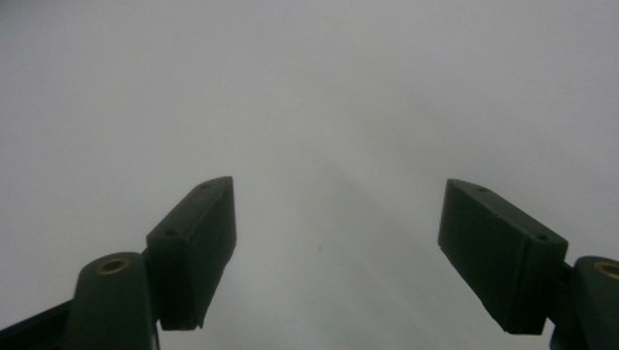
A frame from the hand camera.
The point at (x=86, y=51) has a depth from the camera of 10.0 inches.
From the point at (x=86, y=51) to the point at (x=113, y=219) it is 5.9 inches.
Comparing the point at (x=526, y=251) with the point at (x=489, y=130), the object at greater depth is the point at (x=489, y=130).
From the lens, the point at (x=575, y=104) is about 8.1 inches away.
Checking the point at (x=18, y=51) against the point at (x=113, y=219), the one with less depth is the point at (x=113, y=219).
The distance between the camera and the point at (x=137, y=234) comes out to 7.6 inches.
